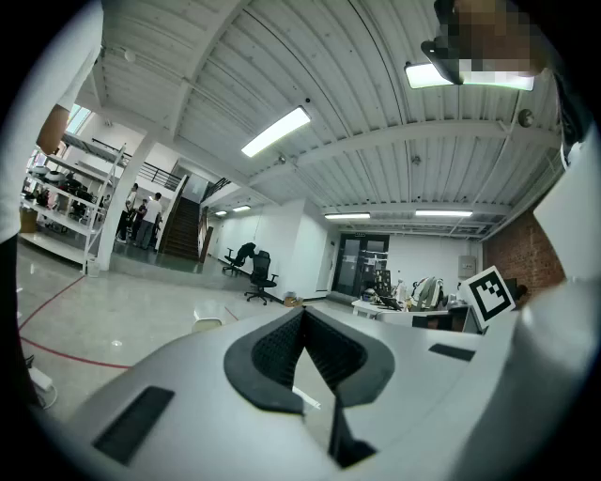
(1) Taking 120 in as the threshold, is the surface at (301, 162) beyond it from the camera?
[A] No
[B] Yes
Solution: [A] No
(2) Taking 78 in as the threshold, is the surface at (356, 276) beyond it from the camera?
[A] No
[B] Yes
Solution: [B] Yes
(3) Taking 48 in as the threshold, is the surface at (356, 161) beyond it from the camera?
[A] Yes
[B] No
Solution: [A] Yes
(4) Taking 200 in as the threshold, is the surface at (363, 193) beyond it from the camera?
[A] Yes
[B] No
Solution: [B] No
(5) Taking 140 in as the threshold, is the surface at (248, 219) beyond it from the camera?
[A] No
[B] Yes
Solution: [B] Yes
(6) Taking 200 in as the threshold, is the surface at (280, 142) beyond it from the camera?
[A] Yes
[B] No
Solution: [B] No
